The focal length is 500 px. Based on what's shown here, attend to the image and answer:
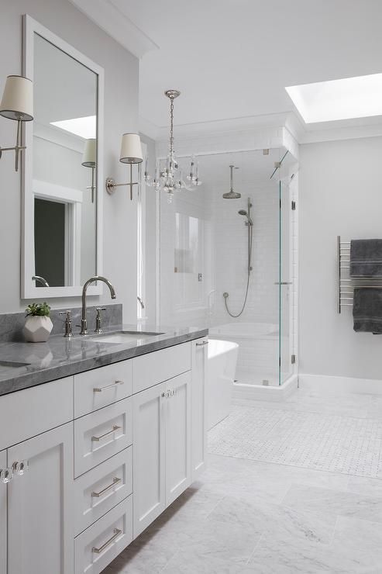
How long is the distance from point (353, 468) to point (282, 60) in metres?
2.64

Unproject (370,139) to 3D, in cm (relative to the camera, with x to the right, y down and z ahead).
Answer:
(172, -141, 475)

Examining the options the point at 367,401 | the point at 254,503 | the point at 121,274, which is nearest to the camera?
the point at 254,503

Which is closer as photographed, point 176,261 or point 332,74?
point 332,74

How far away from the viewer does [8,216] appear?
2094mm

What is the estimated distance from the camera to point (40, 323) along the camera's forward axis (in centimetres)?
206

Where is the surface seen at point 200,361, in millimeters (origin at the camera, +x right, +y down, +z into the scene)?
(50, 399, 2648)

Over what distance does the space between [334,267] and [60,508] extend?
396 centimetres

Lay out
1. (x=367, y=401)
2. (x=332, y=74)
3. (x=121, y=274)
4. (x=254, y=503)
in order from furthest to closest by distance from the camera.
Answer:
1. (x=367, y=401)
2. (x=332, y=74)
3. (x=121, y=274)
4. (x=254, y=503)

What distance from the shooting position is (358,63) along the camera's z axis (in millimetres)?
3396

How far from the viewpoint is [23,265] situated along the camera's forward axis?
2.17 metres

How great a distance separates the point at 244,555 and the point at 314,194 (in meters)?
3.73

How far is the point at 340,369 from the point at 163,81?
3.15m

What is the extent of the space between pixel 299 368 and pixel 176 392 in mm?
2974

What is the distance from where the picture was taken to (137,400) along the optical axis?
1984mm

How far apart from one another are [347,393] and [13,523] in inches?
161

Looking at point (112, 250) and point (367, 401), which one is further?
point (367, 401)

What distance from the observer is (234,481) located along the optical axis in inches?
110

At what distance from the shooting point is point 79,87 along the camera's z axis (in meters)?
2.56

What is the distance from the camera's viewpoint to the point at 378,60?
3.35 meters

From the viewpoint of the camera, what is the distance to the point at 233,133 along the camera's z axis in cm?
464

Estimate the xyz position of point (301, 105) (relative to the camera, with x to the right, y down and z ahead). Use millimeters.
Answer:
(1012, -1653, 4535)
